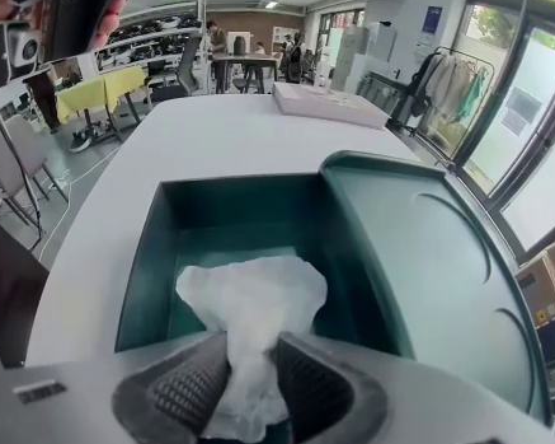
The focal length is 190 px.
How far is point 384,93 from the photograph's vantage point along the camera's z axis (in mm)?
2602

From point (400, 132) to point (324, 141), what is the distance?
3.681 meters

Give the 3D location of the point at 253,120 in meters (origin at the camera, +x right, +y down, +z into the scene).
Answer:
(-0.044, -0.204, 0.358)

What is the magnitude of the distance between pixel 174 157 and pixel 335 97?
1.371 feet

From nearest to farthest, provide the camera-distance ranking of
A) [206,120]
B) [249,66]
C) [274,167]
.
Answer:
[274,167] → [206,120] → [249,66]

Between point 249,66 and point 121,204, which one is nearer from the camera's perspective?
point 121,204

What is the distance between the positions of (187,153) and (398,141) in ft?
1.529

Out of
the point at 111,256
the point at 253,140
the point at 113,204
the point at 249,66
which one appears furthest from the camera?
the point at 249,66

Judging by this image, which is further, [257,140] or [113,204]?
[257,140]

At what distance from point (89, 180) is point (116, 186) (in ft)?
6.003

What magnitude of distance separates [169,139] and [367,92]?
402.5 cm

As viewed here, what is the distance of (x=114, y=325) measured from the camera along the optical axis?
10.3 centimetres

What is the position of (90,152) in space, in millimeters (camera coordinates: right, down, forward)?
(-2036, -832, 1489)

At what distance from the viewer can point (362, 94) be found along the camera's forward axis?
3.215m

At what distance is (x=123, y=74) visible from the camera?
131.9cm

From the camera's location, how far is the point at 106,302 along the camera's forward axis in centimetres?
11.1

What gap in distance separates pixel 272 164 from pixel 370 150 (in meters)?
0.209

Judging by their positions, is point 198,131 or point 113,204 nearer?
point 113,204

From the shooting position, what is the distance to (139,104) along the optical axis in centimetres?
230.9

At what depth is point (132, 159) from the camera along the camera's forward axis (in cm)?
23.6

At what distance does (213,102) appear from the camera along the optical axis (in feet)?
1.378

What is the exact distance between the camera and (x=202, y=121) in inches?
13.21

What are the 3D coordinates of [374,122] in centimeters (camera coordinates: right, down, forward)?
(24.2, -24.5, 43.3)
